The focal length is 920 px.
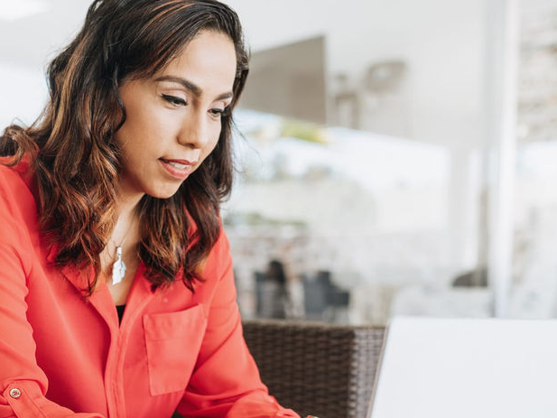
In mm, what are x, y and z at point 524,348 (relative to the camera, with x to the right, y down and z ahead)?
(238, 136, 923)

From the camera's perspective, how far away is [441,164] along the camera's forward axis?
11.8 ft

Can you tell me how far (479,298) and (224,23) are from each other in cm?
253

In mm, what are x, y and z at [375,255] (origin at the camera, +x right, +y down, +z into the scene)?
(351, 172, 3399)

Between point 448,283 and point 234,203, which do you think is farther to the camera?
point 448,283

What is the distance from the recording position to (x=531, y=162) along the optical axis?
3896mm

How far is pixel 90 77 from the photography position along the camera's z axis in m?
1.30

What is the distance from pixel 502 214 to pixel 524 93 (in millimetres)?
515

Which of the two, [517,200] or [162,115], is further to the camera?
[517,200]

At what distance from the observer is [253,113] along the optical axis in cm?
306

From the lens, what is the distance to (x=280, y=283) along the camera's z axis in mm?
3175

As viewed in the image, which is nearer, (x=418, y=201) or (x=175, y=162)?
(x=175, y=162)

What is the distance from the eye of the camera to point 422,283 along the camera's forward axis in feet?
11.5

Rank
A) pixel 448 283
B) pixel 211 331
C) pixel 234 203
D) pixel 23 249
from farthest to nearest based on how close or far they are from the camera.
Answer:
1. pixel 448 283
2. pixel 234 203
3. pixel 211 331
4. pixel 23 249

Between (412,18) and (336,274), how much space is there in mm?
1014

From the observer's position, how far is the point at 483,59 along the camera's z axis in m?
3.72

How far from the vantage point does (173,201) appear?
1508 mm

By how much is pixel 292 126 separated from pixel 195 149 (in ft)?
6.17

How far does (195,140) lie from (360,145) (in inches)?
83.3

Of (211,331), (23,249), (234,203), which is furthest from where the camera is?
(234,203)

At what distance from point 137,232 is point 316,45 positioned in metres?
1.90

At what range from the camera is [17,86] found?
2488 mm

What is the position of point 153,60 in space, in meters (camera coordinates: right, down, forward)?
(-0.18, -0.21, 1.29)
